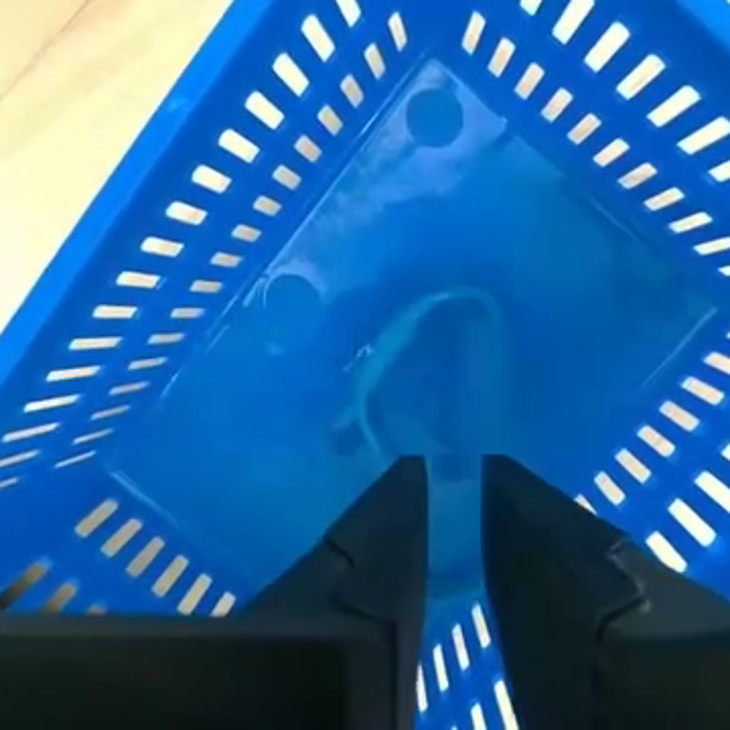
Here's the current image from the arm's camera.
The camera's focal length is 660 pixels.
the blue basket near <443, 264> forward offset from fingertips along the gripper's axis = 0.047 metres
up/down move to align with the blue basket near <443, 264> (tool frame) = up by 0.028 metres
